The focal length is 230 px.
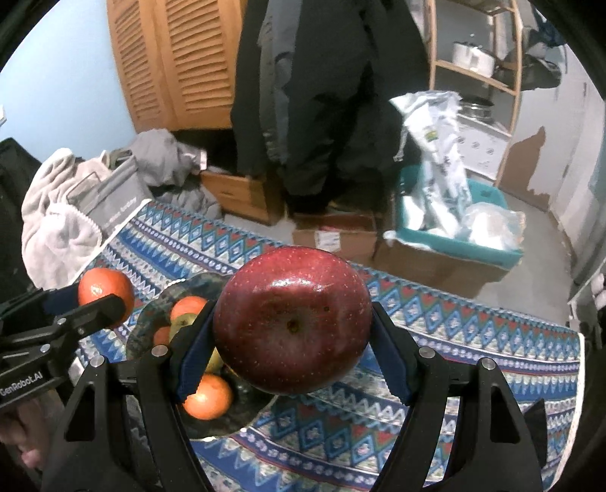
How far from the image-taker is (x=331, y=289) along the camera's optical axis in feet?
0.29

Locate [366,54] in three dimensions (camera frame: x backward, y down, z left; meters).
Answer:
(-0.366, -0.417, -0.160)

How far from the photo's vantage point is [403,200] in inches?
19.40

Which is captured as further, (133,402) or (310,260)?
(133,402)

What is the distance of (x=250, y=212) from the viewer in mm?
953

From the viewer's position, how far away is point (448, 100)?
0.39 m

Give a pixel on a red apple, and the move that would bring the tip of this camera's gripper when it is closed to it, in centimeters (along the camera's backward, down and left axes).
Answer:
(292, 326), offset (4.4, -0.6, 0.1)

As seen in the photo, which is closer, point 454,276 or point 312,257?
point 312,257

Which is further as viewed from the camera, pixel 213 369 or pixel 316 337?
pixel 213 369

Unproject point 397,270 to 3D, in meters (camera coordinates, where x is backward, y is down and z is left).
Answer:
(-0.541, 0.063, -0.262)

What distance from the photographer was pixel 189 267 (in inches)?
16.11

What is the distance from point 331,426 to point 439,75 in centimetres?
104.0

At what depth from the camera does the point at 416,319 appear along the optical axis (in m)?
0.29

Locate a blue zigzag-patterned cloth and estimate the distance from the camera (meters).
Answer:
[474, 326], 0.263 meters

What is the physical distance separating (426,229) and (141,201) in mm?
745

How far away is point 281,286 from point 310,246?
2.167 feet

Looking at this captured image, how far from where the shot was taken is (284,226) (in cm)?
97.8

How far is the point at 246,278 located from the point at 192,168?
3.077 feet

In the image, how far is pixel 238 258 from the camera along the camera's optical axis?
403mm
